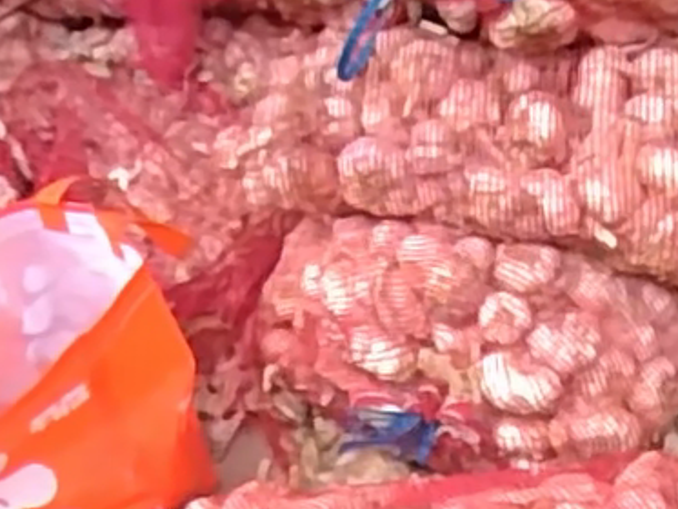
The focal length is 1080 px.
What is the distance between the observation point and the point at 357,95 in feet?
2.836

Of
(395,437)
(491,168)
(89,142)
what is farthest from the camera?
(89,142)

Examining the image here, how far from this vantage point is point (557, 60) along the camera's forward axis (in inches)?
32.05

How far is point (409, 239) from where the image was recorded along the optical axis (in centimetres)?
86.7

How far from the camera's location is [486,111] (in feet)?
2.707

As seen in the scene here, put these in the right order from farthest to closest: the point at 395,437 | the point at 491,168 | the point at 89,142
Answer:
1. the point at 89,142
2. the point at 395,437
3. the point at 491,168

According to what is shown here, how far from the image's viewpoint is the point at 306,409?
3.336 feet

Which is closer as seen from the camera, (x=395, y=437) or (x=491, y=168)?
(x=491, y=168)

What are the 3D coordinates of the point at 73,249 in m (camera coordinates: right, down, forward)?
(-0.221, -0.004, 0.929)

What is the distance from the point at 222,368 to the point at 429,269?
11.15 inches

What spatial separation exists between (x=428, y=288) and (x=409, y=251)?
0.040m

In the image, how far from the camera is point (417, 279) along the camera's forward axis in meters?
0.873

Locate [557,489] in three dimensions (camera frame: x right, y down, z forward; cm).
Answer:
(15.2, 16.3, 74.0)

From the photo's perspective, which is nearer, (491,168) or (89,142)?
(491,168)

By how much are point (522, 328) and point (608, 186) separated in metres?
0.129

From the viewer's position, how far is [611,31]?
81.3cm

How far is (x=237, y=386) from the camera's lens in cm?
103.3

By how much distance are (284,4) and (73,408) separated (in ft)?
1.766

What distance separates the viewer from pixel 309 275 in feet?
3.011

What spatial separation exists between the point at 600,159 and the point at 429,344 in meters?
0.197

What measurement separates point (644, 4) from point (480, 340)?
11.20 inches

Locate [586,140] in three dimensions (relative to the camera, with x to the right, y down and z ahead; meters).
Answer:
(0.185, -0.085, 0.791)
